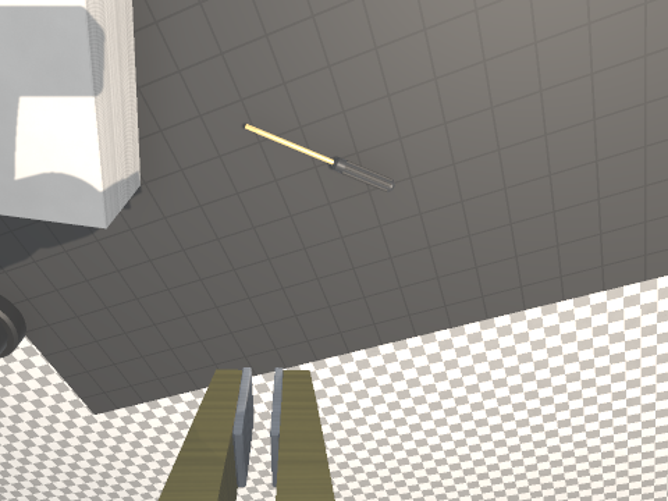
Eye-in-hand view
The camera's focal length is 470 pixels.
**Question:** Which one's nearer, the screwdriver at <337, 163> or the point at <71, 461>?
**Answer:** The screwdriver at <337, 163>.

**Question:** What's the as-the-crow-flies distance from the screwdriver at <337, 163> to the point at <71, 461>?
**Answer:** 206.0 centimeters.

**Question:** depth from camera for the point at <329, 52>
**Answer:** 37.1 centimeters.

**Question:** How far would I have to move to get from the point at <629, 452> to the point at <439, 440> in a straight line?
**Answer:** 71.9 centimeters.

